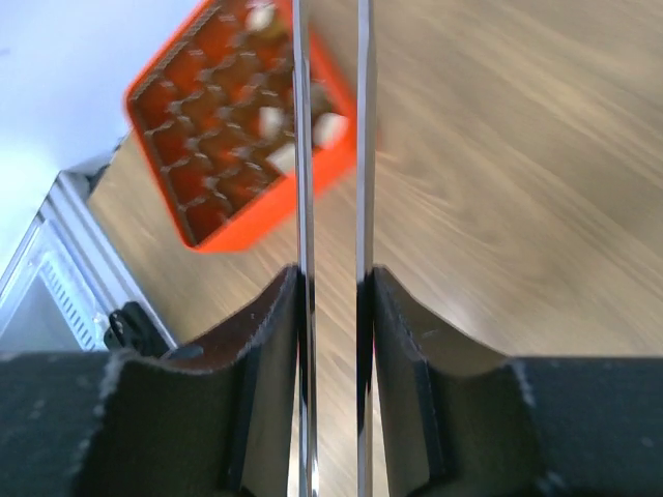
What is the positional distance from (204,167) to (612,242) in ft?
1.081

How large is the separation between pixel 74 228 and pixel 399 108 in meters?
0.428

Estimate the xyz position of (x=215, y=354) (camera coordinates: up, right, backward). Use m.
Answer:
(-0.017, -0.020, -0.069)

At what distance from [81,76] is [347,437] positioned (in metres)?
0.454

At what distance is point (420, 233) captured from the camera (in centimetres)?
31.5

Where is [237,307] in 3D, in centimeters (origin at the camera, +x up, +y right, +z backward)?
(-5.3, -9.5, -39.0)

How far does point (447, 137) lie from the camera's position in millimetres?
308

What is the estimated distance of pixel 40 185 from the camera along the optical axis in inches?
20.14

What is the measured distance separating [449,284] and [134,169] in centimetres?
37.3

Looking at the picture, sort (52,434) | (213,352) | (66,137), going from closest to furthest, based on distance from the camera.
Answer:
(52,434) → (213,352) → (66,137)

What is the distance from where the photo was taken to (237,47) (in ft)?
1.145

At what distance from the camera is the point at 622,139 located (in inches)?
10.22

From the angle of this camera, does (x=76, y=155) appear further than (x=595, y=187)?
Yes

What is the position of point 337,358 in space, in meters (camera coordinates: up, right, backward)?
(-0.090, 0.001, -0.342)

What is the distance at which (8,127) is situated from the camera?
17.23 inches

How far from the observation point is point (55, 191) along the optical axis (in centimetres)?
52.3

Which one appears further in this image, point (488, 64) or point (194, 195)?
point (194, 195)

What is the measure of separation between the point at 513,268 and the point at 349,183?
0.144m

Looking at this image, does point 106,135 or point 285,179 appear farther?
point 106,135

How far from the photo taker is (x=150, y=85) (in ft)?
1.208

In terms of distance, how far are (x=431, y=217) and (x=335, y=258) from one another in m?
0.087

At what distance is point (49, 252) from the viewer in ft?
1.716

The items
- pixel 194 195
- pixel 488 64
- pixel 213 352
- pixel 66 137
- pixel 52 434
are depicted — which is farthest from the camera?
pixel 66 137
